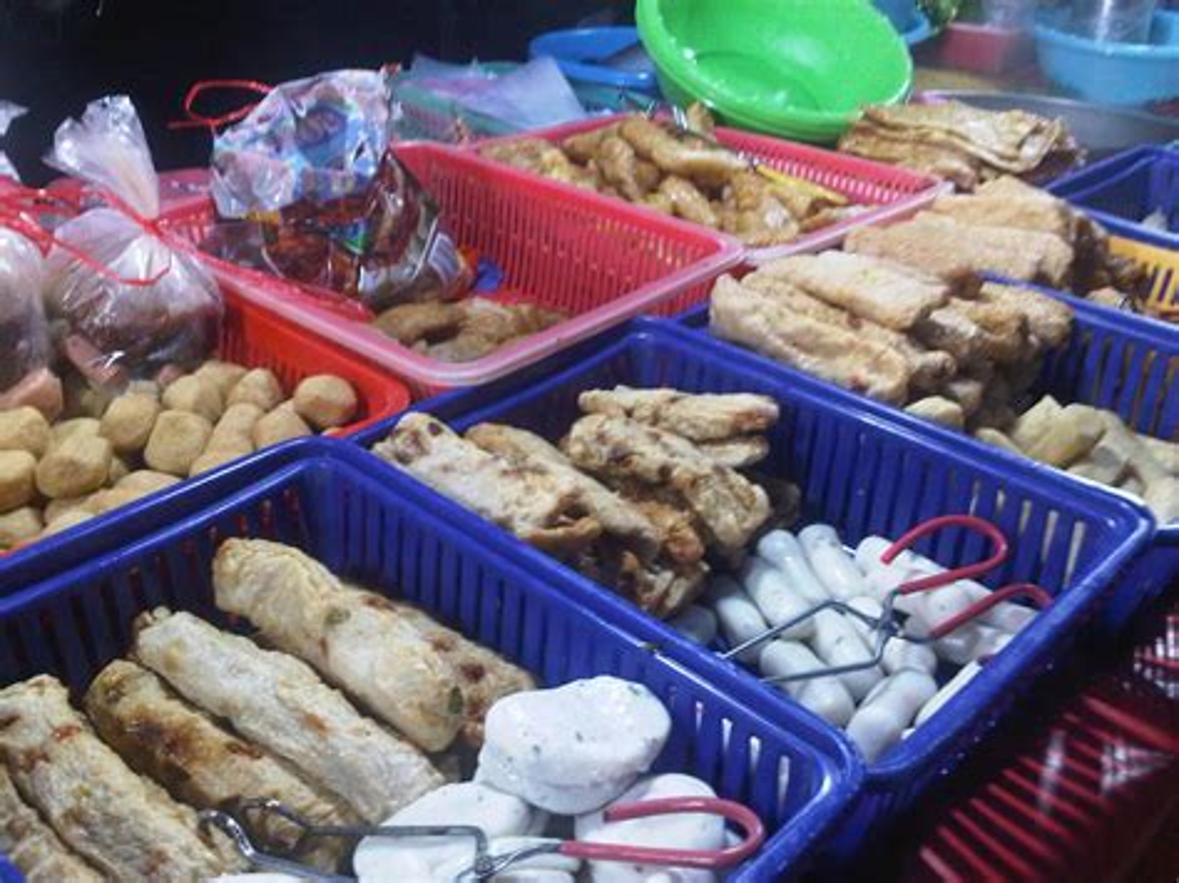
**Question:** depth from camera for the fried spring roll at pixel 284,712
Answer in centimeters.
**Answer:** 68.9cm.

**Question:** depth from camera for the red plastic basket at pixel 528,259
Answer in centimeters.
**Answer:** 116.1cm.

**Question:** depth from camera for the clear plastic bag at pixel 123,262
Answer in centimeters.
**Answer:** 95.1cm.

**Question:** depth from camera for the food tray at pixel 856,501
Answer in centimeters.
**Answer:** 88.7cm.

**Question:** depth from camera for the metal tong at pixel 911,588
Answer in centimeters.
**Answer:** 78.6cm.

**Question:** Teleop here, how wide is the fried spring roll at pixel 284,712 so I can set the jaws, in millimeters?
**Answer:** 36mm.

